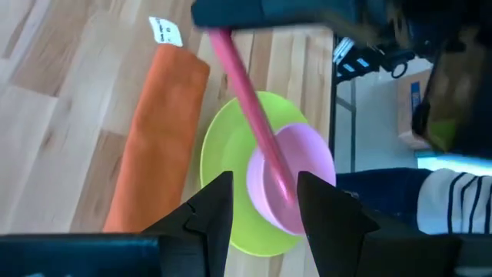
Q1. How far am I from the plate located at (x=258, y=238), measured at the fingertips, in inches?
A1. The gap is 11.4 in.

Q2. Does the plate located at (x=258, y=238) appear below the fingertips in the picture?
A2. Yes.

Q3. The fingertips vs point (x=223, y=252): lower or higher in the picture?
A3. The fingertips are higher in the picture.

